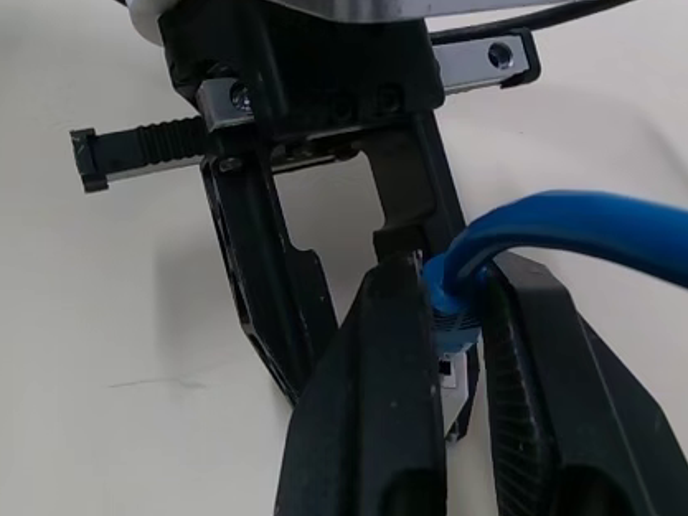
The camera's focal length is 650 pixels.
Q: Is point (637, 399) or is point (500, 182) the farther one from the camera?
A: point (500, 182)
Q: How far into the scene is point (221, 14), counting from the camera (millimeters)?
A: 120 millimetres
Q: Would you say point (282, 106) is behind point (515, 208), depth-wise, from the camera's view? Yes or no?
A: yes
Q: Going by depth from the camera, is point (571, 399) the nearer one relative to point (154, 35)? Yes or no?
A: yes
